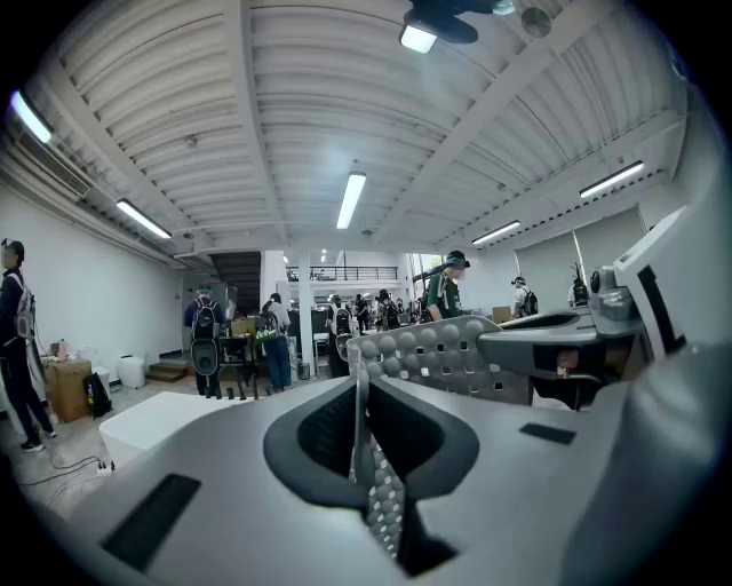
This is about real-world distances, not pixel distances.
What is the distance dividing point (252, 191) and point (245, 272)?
2.610m

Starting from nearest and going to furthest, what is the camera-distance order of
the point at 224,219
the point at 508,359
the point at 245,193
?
the point at 508,359
the point at 245,193
the point at 224,219

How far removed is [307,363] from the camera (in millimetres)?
3014

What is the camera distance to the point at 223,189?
171.9 cm

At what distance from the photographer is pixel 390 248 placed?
3919 mm

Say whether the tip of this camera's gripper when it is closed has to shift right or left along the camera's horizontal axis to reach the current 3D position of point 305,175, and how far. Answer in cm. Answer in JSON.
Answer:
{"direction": "left", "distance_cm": 74.5}

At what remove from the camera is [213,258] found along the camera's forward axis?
127.60 inches

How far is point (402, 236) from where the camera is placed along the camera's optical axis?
12.203 feet

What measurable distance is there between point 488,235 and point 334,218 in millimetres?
2984

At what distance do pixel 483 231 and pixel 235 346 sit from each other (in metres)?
5.310

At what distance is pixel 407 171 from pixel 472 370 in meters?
2.378

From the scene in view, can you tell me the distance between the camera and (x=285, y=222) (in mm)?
2415

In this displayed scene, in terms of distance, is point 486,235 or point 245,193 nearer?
point 245,193

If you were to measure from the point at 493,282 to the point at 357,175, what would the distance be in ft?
14.070

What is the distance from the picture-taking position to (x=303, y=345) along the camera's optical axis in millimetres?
3147

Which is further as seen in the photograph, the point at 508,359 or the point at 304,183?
the point at 304,183

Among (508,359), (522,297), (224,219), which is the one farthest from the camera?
(522,297)

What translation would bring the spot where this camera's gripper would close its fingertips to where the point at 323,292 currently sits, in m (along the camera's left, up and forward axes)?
(1.290, 0.034, 5.023)

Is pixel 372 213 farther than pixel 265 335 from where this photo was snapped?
Yes

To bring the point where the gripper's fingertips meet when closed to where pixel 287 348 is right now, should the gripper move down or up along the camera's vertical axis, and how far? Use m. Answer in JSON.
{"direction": "down", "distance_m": 0.797}

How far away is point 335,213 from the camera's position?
2.740m

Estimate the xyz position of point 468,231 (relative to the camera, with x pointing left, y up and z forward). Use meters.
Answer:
(-2.169, 1.268, 3.217)

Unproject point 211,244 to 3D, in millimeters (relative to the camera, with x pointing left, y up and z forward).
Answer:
(3236, 996, 2836)

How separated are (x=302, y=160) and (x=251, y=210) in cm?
130.3

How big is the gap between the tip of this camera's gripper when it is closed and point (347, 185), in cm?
202.7

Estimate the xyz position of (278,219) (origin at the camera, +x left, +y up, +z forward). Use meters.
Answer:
(1.353, 1.133, 2.407)

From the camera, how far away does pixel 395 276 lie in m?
5.271
